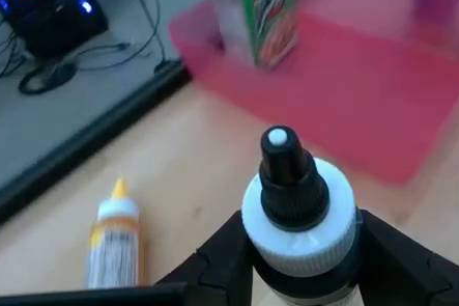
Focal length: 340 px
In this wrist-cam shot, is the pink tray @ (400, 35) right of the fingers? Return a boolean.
True
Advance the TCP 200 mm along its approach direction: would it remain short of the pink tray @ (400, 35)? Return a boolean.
True
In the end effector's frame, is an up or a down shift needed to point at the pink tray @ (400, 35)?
Up
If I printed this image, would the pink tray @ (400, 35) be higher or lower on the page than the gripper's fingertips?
Higher
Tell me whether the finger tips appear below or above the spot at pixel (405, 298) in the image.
Above
